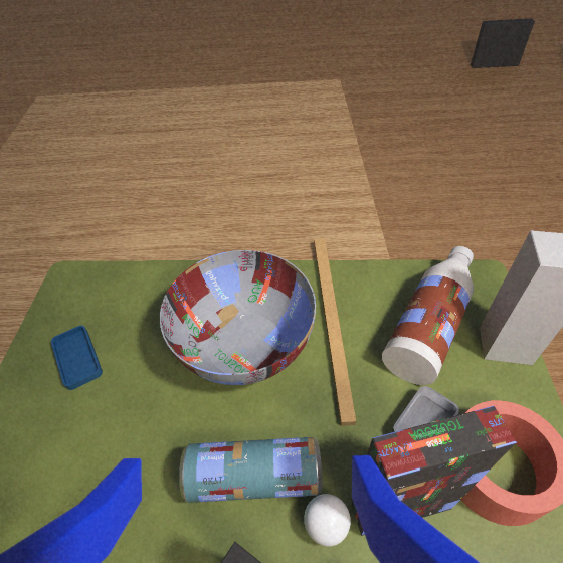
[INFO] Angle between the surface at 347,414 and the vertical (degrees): 90°
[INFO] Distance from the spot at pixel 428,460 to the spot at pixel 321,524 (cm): 15 centimetres
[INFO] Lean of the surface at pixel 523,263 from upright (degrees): 0°
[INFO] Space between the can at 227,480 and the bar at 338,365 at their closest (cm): 4 centimetres
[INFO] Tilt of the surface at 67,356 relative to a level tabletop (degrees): 0°
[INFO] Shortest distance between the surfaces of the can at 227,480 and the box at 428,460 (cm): 3 centimetres
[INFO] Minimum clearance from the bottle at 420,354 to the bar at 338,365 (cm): 4 centimetres
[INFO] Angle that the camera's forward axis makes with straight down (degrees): 41°
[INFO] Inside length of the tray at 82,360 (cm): 8 centimetres
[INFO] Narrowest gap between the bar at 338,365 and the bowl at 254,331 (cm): 4 centimetres
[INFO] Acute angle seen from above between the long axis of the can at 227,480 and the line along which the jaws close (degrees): 2°
